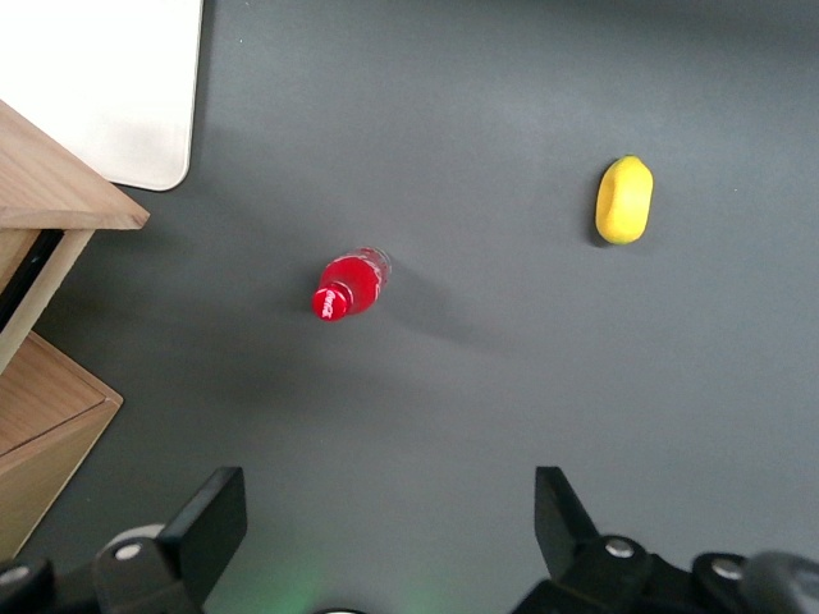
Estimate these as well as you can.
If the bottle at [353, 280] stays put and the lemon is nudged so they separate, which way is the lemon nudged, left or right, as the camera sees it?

right

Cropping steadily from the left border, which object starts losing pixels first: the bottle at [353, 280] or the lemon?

the bottle

